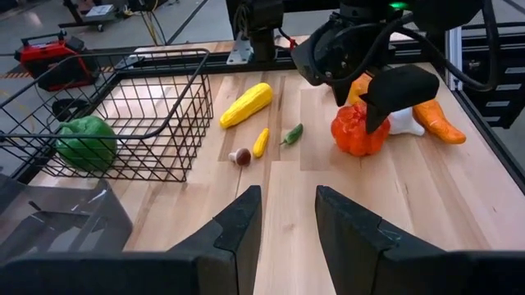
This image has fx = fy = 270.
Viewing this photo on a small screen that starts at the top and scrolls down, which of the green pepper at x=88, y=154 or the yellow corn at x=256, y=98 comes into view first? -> the yellow corn
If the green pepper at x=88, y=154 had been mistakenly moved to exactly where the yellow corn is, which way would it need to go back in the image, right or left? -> left
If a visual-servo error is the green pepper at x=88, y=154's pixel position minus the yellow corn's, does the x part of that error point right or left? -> left
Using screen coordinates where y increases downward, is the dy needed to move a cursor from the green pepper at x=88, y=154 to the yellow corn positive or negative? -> negative
